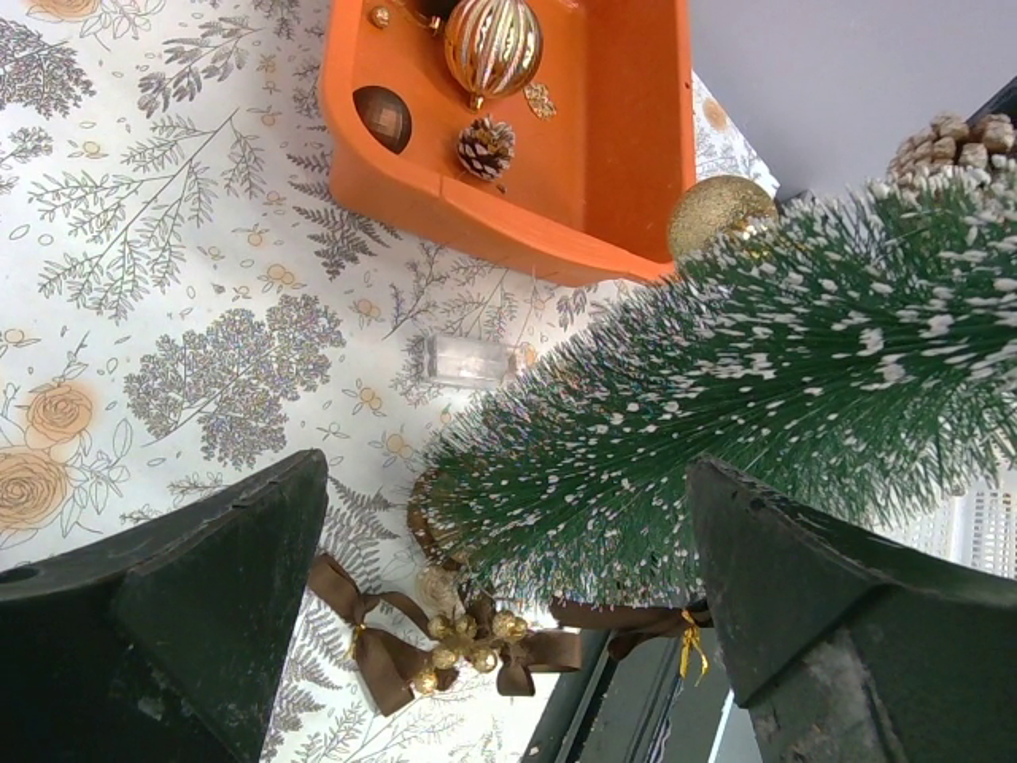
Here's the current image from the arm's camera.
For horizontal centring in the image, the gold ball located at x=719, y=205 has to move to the left.
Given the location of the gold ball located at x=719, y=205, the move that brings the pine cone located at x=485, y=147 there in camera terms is 3.5 inches right, 4.5 inches down and 9.6 inches back.
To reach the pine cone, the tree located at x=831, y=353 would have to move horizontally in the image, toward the left.
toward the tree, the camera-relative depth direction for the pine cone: closer
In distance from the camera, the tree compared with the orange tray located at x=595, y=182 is closer.
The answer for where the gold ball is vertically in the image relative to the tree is up.
